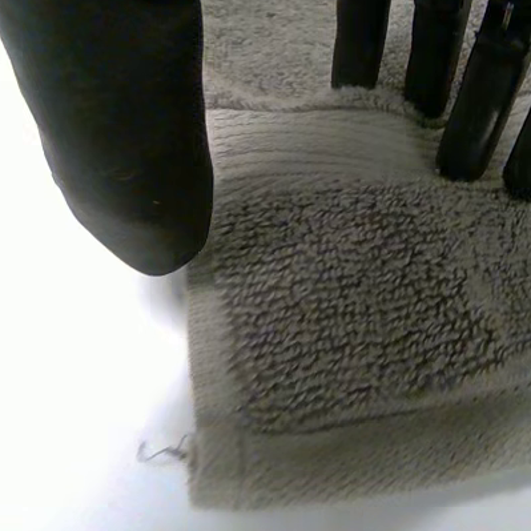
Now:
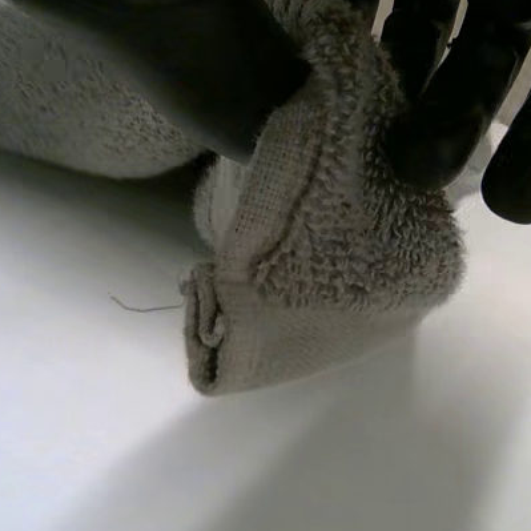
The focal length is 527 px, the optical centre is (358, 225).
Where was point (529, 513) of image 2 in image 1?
out of view
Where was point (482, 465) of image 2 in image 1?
out of view
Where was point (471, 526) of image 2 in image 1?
out of view
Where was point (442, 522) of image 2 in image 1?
out of view
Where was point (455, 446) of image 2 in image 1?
out of view
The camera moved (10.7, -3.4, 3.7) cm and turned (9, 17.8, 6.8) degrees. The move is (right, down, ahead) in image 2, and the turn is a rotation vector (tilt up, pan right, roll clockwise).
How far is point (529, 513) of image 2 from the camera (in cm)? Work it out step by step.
In image 1: out of view, so can't triangulate
Depth by eye ≈ 17.0 cm
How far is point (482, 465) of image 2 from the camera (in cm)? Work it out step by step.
In image 1: out of view, so can't triangulate
Depth by eye ≈ 18.0 cm
